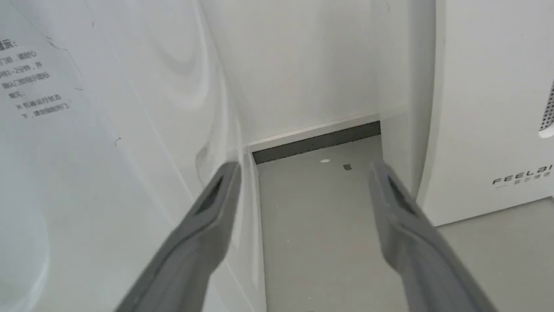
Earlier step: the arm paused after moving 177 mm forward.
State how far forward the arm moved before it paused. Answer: 177 mm
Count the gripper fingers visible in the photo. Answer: There are two gripper fingers visible.
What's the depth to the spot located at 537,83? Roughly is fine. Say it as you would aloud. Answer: thirty-nine centimetres
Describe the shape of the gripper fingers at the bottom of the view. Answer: They are long and tapered, angling inward toward their rounded tips.
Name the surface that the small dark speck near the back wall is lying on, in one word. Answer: Floor
